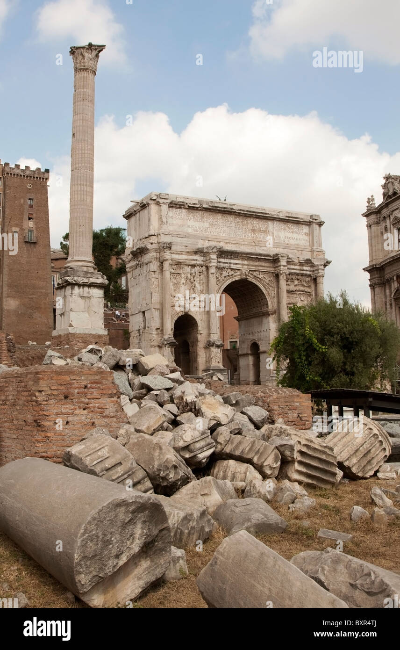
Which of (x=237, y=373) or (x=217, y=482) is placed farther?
(x=237, y=373)

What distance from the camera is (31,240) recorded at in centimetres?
4062

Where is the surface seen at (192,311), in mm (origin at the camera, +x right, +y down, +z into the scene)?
(-334, -597, 24531)

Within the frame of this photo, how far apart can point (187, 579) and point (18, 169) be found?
40840mm

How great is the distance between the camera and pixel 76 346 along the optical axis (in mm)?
12961

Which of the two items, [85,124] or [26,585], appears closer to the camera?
[26,585]

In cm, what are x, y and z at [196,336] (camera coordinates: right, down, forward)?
(-13, 52, 2459)

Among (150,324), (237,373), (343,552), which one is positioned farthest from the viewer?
(237,373)

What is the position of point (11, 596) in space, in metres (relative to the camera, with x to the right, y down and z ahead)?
(-1.34, 1.93, 4.04)

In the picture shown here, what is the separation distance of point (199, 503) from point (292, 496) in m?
1.33

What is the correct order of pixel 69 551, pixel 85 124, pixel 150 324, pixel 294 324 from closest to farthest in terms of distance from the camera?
pixel 69 551, pixel 85 124, pixel 294 324, pixel 150 324

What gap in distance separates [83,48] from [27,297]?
27.3 meters

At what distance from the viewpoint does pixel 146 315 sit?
79.3 feet

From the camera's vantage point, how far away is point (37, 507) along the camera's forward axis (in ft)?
14.2

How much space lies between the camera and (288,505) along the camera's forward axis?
20.4 feet

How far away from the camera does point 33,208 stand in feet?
134

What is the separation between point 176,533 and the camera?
16.1ft

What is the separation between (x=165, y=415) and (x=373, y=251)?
97.5 feet

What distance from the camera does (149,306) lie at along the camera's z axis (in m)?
23.8

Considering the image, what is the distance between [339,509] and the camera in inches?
246

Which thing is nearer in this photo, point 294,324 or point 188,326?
point 294,324

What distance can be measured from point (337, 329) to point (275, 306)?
8394mm

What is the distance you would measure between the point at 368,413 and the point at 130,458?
254 inches
